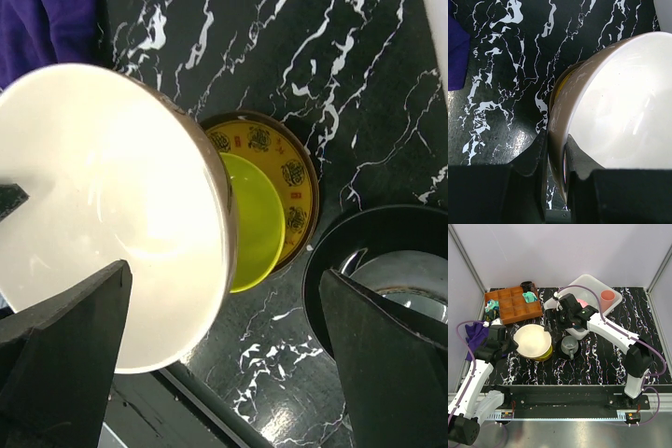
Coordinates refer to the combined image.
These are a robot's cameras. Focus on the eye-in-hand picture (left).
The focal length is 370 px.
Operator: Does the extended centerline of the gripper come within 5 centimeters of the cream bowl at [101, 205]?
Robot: No.
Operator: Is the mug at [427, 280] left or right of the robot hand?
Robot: Right.
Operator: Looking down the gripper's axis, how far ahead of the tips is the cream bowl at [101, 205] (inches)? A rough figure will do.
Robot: 4 inches.
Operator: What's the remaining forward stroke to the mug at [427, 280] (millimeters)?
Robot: 28 millimeters.
